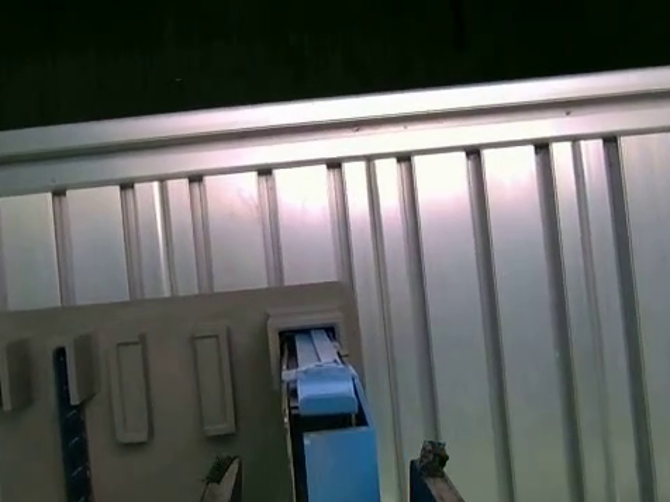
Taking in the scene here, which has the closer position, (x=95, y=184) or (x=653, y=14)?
(x=95, y=184)

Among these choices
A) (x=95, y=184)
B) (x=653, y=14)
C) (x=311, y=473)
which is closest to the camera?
(x=311, y=473)

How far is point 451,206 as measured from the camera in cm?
32.1

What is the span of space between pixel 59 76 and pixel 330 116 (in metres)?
0.942

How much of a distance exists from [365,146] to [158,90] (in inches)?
33.77

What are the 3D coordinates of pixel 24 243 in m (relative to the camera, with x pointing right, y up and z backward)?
(-0.176, 0.004, -0.302)

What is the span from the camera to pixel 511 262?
32.4cm

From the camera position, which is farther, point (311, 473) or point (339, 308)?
point (339, 308)

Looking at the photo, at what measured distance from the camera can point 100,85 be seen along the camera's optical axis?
1046 millimetres

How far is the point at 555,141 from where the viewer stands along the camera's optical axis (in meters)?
0.326

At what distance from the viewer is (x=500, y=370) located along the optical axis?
32.4 centimetres

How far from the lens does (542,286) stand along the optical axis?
0.325 m

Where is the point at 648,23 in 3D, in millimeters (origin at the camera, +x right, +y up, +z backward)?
(616, 450, -1132)

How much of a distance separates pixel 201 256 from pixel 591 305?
0.223m

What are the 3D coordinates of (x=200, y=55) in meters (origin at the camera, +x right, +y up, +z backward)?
(-0.262, 0.381, -1.060)

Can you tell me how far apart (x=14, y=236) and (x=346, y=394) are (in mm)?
238

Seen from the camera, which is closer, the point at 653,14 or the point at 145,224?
the point at 145,224

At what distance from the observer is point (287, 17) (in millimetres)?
1073

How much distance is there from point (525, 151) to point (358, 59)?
0.821 metres

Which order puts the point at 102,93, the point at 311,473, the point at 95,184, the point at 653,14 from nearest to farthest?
the point at 311,473
the point at 95,184
the point at 102,93
the point at 653,14

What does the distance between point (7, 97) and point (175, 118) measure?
0.940 m

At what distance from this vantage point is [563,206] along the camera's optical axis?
32.6 cm

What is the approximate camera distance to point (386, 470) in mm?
319
